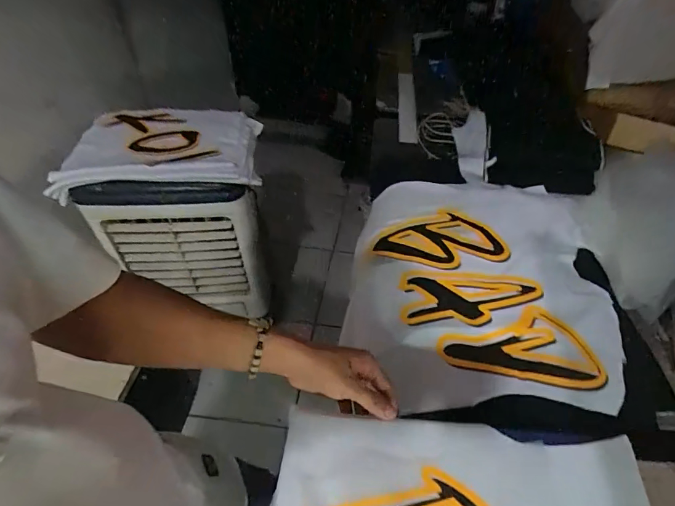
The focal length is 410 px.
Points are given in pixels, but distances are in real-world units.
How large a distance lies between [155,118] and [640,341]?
1160 millimetres

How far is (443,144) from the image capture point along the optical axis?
1069mm

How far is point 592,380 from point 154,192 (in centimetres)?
92.8

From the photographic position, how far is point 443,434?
1.479ft

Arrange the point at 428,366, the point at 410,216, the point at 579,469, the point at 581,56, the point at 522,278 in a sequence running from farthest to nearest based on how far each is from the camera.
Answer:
the point at 581,56, the point at 410,216, the point at 522,278, the point at 428,366, the point at 579,469

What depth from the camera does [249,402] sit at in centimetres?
134.9

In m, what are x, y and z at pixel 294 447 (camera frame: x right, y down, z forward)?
(-0.046, 0.213, 0.451)

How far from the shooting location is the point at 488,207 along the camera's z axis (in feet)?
2.493

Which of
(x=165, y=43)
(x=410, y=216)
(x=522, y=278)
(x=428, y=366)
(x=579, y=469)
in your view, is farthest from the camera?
(x=165, y=43)

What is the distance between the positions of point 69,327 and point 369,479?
1.101ft

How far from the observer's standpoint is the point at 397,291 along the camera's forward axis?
0.644m

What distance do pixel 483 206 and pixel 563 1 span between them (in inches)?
19.97

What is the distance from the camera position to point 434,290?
25.06 inches

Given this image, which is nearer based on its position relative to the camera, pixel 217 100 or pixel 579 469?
pixel 579 469

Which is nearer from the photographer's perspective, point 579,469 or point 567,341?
point 579,469

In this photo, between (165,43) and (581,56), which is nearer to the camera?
(581,56)

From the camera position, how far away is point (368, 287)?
25.81 inches

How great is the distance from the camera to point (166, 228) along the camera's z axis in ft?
3.485

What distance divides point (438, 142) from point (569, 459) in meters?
0.834

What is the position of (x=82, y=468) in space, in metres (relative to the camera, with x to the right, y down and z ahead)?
(-0.161, 0.138, 0.276)

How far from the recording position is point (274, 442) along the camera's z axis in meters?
1.301

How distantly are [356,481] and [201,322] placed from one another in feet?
0.763

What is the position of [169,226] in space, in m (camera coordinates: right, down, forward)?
(-0.413, -0.065, 1.061)
